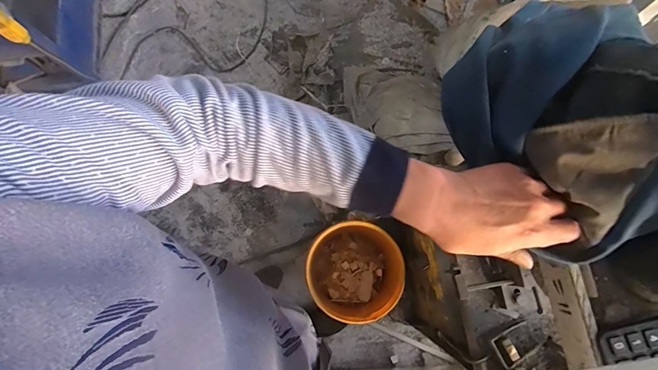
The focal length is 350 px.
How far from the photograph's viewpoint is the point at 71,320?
17.3 cm

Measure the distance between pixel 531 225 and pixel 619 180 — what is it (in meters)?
0.082

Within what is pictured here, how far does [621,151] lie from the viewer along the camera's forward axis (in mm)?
294

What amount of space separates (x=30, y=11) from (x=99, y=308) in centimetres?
171.6

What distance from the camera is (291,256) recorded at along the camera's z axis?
4.516ft

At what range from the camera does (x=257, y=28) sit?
1539 millimetres

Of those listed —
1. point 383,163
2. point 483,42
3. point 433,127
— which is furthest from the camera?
point 433,127

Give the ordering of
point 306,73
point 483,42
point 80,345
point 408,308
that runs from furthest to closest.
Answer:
point 306,73, point 408,308, point 483,42, point 80,345

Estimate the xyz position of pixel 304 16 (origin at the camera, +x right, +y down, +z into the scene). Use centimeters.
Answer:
(-10.7, -73.0, 153.4)

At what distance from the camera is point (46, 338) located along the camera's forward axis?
0.163m

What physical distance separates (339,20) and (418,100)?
22.86 inches

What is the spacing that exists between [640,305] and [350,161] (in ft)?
1.119

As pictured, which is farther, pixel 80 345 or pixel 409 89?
pixel 409 89

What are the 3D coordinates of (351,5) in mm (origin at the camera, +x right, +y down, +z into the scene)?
(97, -774, 1535)

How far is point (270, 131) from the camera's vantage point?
0.321 m

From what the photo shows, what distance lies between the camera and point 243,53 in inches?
60.28

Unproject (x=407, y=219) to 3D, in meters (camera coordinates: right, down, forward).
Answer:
(0.072, 0.032, 0.329)

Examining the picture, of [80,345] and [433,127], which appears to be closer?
[80,345]

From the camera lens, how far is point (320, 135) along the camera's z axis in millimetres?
325

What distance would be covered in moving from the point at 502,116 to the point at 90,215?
358mm

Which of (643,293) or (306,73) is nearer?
(643,293)

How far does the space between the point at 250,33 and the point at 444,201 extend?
146.6 cm

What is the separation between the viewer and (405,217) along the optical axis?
0.328 metres
